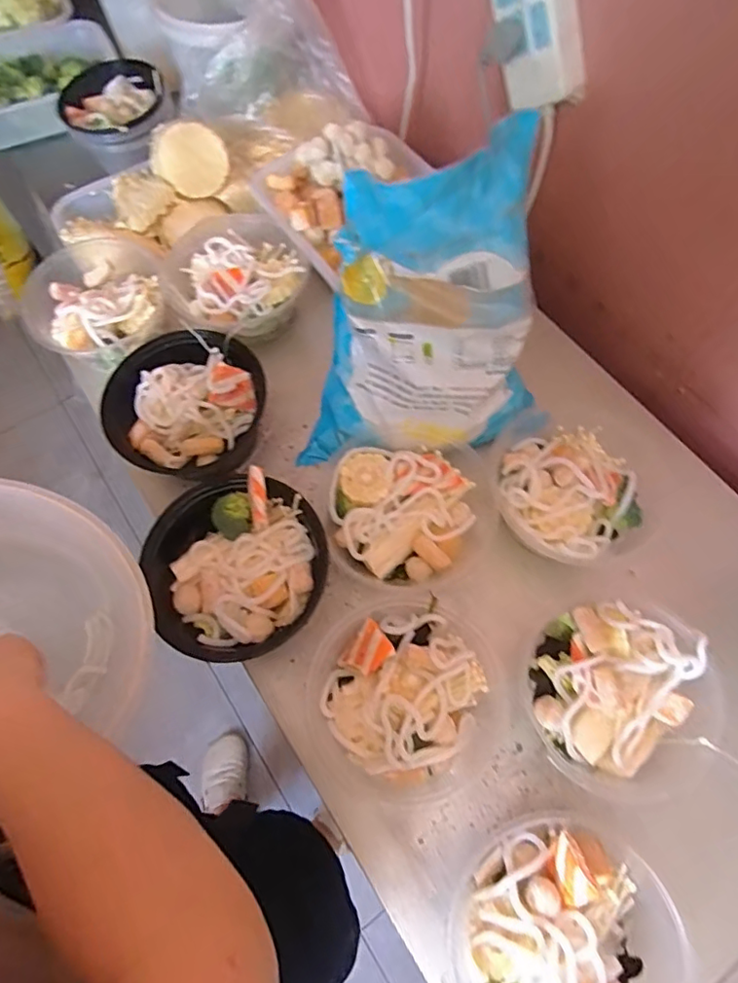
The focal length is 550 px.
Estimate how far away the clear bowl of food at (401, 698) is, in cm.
47.5
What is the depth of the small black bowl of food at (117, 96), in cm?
85.8
